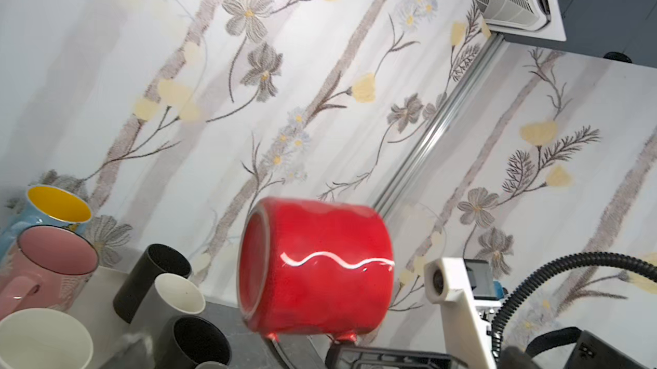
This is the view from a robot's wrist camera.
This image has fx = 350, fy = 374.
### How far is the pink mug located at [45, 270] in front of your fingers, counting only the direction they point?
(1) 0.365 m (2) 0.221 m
2

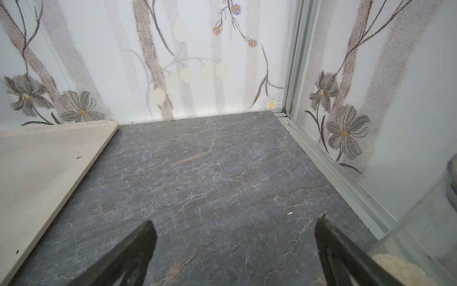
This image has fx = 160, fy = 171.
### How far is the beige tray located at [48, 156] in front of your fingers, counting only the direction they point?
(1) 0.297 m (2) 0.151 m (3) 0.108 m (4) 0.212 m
4

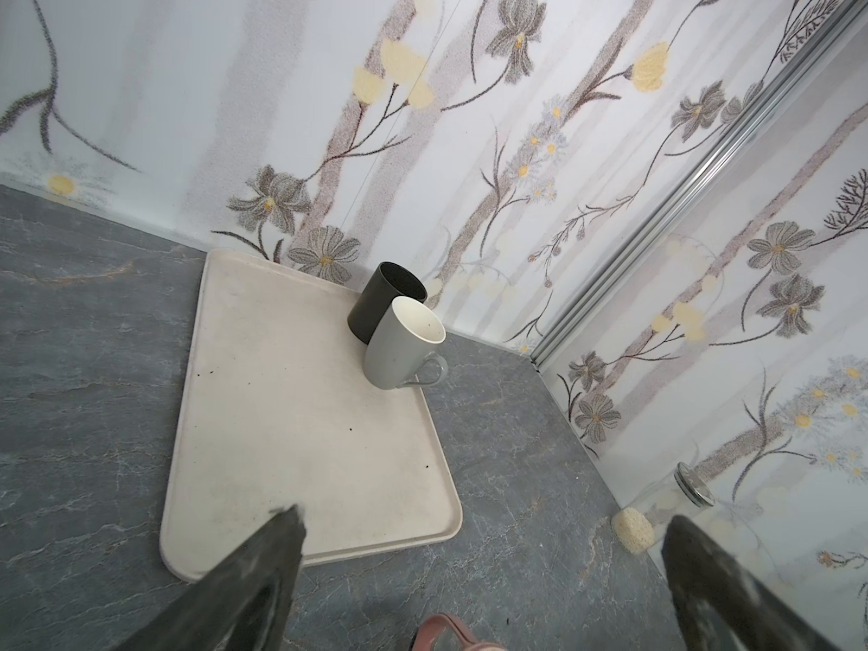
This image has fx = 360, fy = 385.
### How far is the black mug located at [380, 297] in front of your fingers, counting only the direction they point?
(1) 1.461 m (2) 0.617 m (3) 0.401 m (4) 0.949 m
3

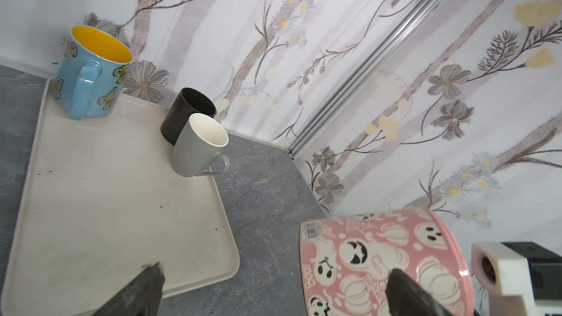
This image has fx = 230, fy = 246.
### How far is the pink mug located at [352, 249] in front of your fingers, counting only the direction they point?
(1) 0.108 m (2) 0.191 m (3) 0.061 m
3

